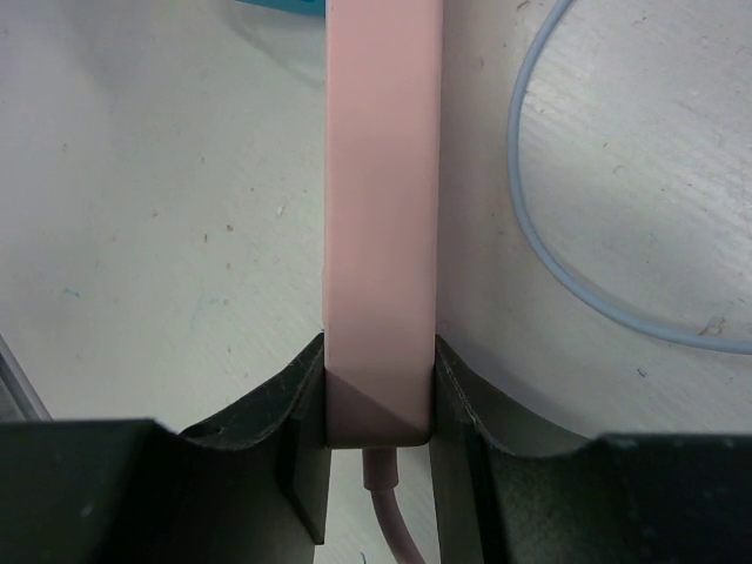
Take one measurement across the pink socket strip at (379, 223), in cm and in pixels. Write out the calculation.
Real size ≈ 2.6 cm
Edge pixels: (326, 223), (436, 224)
Size in the image = sqrt((436 - 326)^2 + (224 - 223)^2) = 110 px
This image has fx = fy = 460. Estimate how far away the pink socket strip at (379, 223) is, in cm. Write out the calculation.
Distance from the camera = focal length * real size / size in the image = 460 * 2.6 / 110 = 10.9 cm
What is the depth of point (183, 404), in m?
0.217
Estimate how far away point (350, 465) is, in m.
0.172
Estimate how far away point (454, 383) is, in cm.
10.1
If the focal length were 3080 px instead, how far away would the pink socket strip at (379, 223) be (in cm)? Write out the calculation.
Distance from the camera = focal length * real size / size in the image = 3080 * 2.6 / 110 = 72.8 cm
